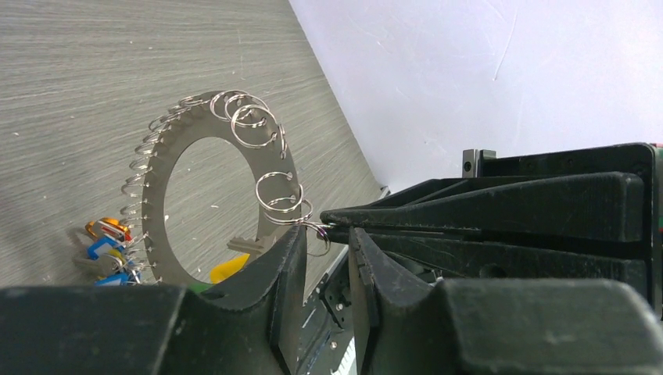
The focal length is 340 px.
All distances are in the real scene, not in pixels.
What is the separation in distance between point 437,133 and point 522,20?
9.91 inches

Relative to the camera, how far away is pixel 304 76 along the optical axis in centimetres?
66.8

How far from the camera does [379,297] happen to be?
0.065 meters

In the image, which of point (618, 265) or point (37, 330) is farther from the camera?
point (618, 265)

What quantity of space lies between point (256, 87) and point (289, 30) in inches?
8.77

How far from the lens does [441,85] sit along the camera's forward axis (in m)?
0.694

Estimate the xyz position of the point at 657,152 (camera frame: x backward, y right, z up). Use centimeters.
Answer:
(-10.8, 10.6, 1.2)

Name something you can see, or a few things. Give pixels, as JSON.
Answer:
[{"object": "keyring", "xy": [156, 211]}]

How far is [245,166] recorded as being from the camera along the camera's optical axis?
0.455 metres

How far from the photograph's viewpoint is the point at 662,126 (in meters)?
0.587

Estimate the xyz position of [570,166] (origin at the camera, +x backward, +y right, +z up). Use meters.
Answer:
(-0.132, 0.094, 0.009)

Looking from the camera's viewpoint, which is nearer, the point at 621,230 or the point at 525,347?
the point at 525,347

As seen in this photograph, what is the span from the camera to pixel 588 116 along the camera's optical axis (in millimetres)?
621

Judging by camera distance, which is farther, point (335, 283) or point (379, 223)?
point (335, 283)

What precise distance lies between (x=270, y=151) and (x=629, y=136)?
0.728 meters

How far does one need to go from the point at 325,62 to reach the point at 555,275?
29.09 inches

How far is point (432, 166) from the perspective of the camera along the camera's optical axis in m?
0.766

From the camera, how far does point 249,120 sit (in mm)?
174
